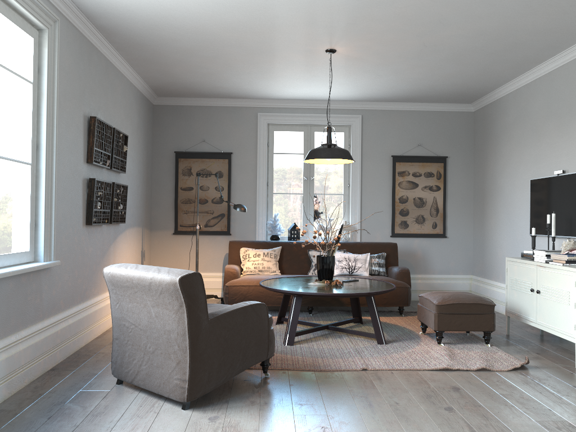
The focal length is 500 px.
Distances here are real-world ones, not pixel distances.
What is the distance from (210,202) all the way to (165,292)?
400 cm

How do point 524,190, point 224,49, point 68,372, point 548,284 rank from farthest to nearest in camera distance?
1. point 524,190
2. point 224,49
3. point 548,284
4. point 68,372

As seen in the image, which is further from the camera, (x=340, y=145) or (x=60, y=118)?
(x=340, y=145)

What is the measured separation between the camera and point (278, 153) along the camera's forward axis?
6942 mm

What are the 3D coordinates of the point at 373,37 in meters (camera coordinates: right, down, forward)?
(0.77, -1.57, 4.47)

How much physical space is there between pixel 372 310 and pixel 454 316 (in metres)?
0.70

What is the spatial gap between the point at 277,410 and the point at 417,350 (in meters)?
1.75

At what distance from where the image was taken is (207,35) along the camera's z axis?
4.47 m

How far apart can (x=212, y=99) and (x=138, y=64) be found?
157 cm

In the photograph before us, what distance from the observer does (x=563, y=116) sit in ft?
16.0

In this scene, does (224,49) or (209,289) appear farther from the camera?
(209,289)

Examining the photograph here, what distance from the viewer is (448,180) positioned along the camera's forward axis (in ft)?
22.9

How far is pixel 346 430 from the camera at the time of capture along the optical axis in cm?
262

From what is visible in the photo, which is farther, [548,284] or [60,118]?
[548,284]

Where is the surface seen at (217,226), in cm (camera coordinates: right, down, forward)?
(-96, 19, 682)

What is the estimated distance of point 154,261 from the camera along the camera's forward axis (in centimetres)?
681

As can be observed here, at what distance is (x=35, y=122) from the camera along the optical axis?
3484 millimetres

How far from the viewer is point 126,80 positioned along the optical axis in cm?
556

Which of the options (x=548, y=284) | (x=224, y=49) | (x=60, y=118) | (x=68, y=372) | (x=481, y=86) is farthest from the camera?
(x=481, y=86)

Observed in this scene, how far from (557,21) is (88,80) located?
3.98 meters

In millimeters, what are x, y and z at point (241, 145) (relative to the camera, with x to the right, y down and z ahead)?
(-648, -921, 6877)

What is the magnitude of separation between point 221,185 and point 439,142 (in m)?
3.08

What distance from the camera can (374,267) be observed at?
240 inches
